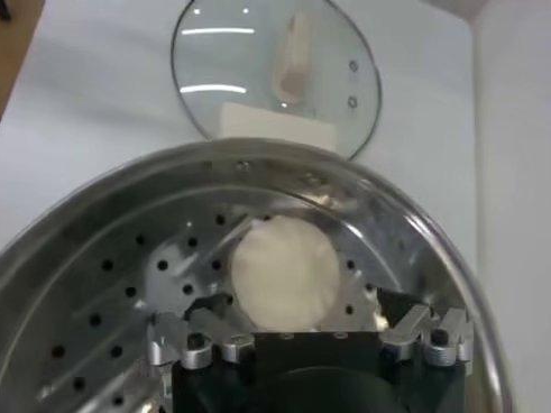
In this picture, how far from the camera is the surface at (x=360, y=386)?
about 0.127 m
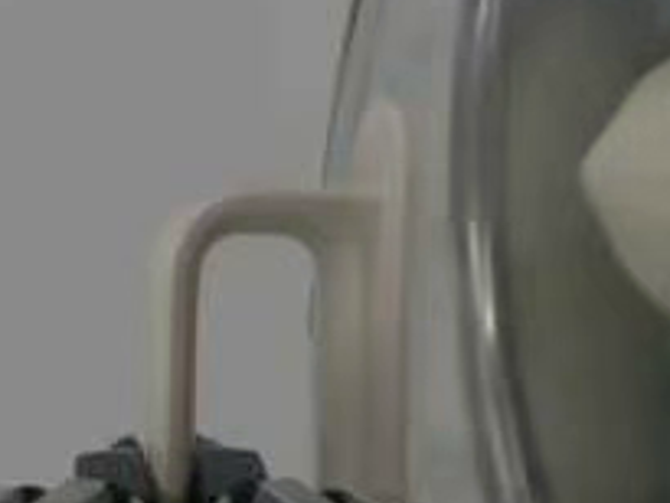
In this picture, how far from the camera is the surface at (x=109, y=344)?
about 0.530 m
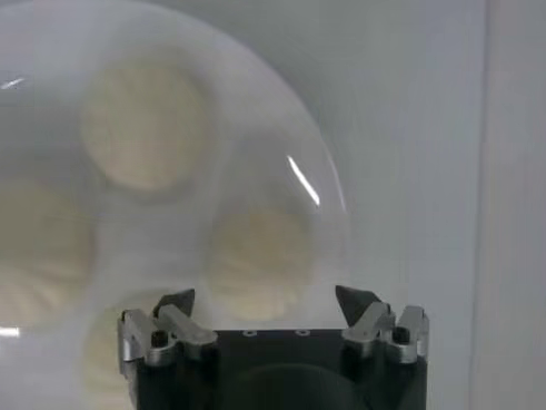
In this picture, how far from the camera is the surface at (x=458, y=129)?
about 0.345 m
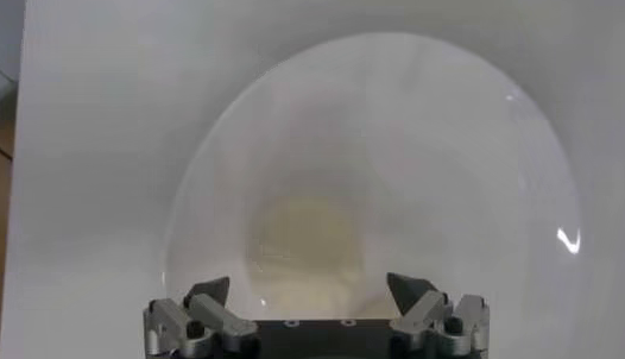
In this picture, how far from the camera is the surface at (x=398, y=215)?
about 0.283 m
